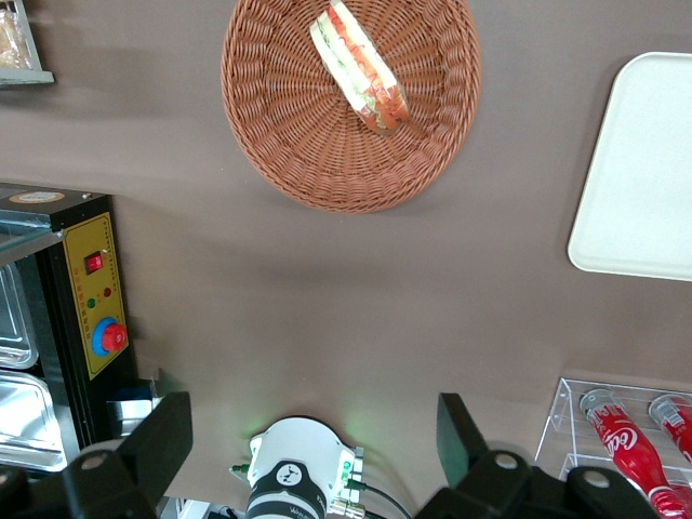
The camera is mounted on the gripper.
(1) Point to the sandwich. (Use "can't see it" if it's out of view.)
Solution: <359, 65>
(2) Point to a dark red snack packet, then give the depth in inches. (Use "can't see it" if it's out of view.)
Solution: can't see it
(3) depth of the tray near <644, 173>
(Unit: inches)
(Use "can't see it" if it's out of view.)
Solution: I'd estimate 20.3 inches.
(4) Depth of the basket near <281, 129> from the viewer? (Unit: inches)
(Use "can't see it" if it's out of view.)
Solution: Roughly 21.3 inches.
